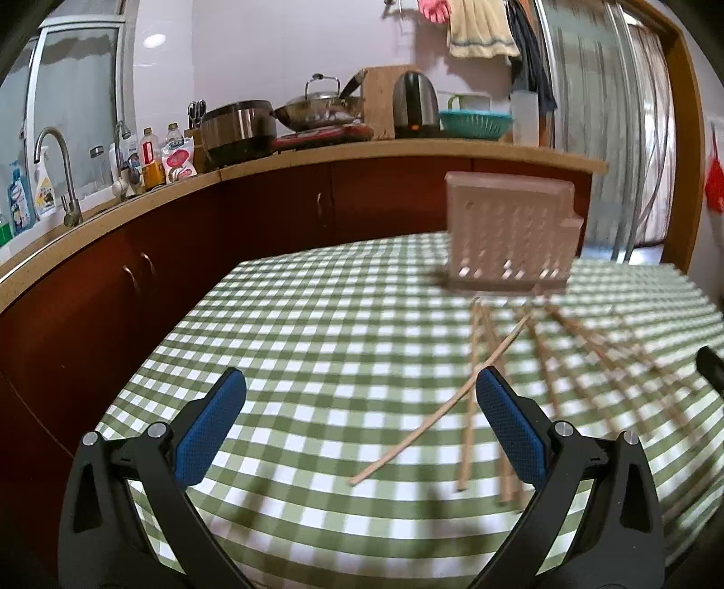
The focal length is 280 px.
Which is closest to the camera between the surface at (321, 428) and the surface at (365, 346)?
surface at (321, 428)

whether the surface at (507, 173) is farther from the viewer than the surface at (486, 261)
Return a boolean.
True

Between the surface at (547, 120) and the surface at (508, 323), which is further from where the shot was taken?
surface at (547, 120)

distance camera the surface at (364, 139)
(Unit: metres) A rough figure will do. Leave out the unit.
0.83

